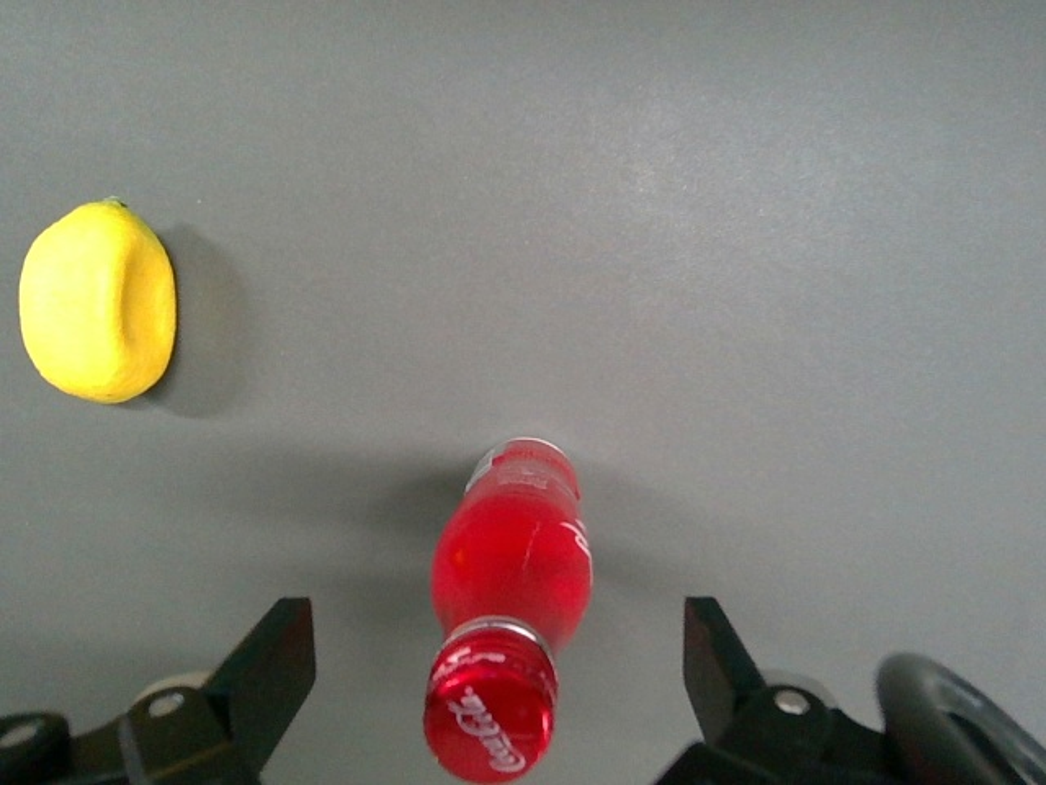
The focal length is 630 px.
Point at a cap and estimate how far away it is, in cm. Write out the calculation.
Location: (491, 715)
Edges: (427, 697), (554, 706)
Size in the image = √((554 − 427)² + (706 − 697)²) = 127 px
Actual size ≈ 2.4 cm
Depth = focal length × actual size / size in the image = 630 × 2.4 / 127 = 11.9 cm
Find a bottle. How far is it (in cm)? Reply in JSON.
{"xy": [514, 565], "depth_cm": 16.2}
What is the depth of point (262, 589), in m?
0.309
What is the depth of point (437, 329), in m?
0.295
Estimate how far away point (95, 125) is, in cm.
28.5
